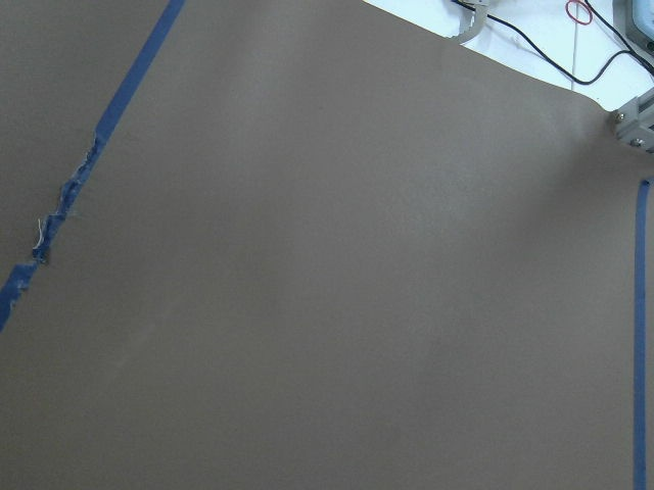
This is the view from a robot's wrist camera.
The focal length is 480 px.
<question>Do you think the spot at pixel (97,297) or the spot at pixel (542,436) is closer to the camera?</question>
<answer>spot at pixel (97,297)</answer>
